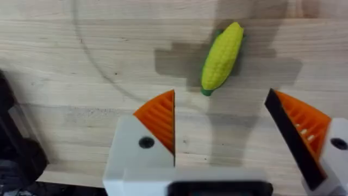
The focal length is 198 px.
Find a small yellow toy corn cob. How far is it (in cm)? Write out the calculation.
Position in the image: (221, 56)
Opposite edges: (205, 95), (237, 22)
Apparent span = √((237 − 205)² + (95 − 22)²) = 80 px
Real span ≈ 9.2 cm
Distance from the camera = focal length × real span / apparent span = 198 × 9.2 / 80 = 22.8 cm
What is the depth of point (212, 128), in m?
0.315
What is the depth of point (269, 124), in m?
0.299
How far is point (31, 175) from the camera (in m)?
0.396
